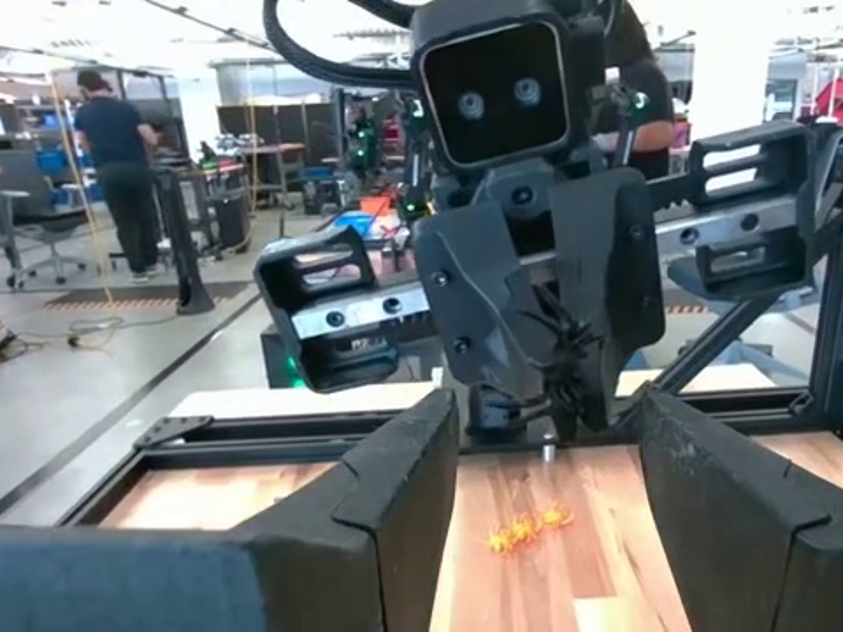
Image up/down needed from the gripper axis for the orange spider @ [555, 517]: down
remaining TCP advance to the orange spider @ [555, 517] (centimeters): 31.0
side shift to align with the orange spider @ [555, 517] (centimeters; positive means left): -3.5
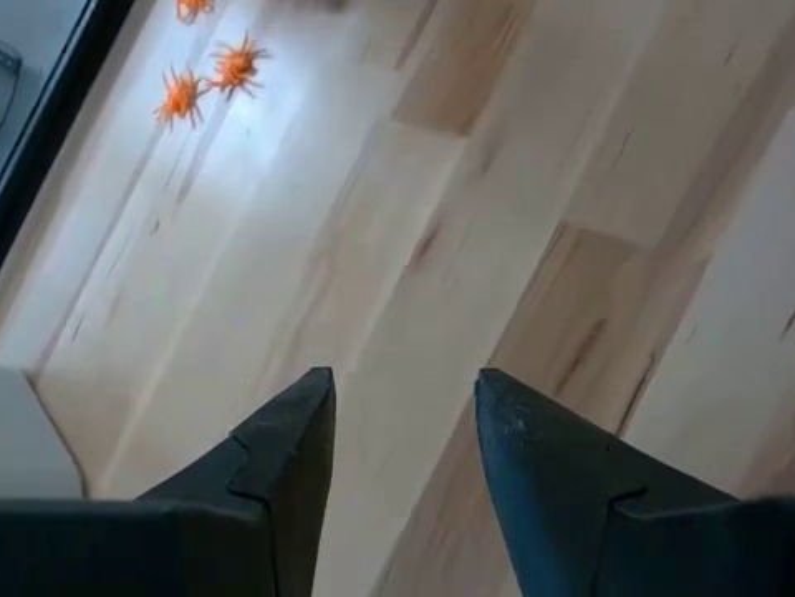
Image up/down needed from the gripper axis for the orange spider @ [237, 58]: up
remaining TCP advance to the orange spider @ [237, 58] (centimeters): 20.7
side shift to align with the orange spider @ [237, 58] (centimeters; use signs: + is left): 7.5
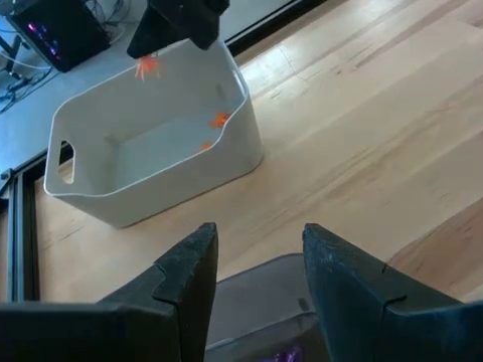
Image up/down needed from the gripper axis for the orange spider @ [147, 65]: up
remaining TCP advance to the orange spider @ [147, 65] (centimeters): 25.7
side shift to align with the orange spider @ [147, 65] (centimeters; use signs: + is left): 9.9
